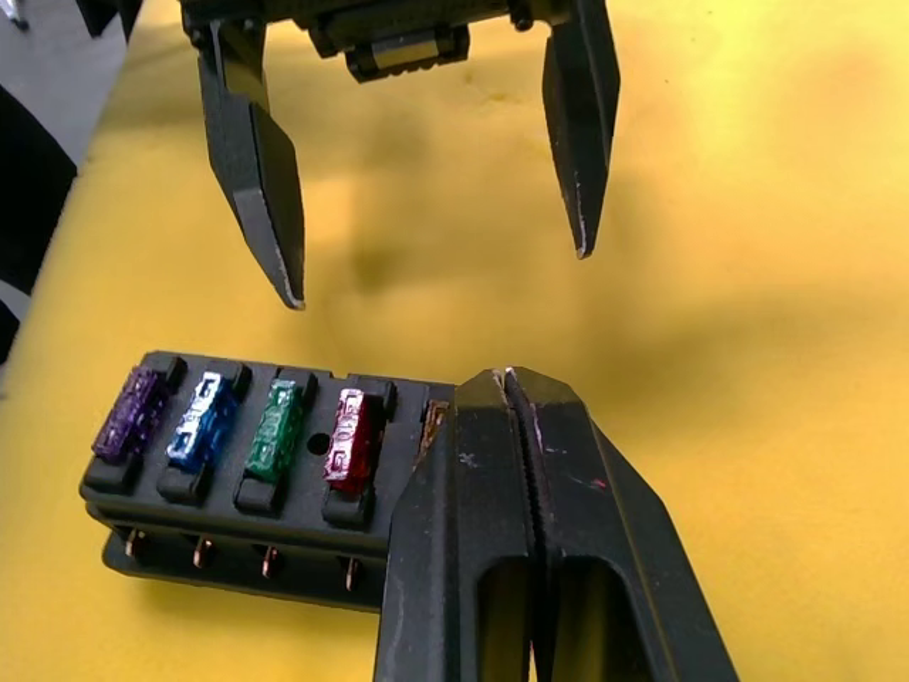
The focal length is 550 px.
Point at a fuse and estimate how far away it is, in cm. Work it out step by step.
Position in the image: (281, 418)
Opposite edges: (262, 479), (294, 383)
Span in pixels = sqrt((294 - 262)^2 + (479 - 383)^2) = 101 px
Actual span ≈ 2.1 cm
Distance = focal length * actual span / span in pixels = 550 * 2.1 / 101 = 11.4 cm
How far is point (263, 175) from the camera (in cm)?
13.3
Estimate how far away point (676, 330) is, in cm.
15.1
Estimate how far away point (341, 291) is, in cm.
16.9
